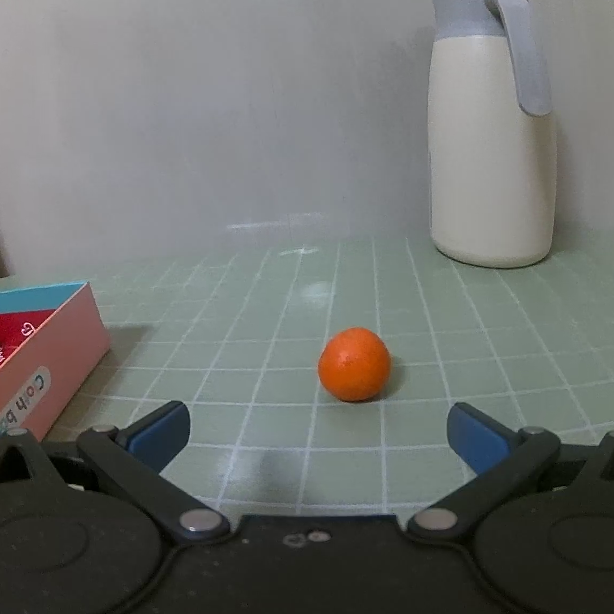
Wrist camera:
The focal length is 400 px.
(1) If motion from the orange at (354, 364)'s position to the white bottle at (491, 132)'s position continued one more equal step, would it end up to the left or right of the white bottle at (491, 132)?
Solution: Right.
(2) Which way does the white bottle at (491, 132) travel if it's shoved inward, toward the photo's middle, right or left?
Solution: Left.
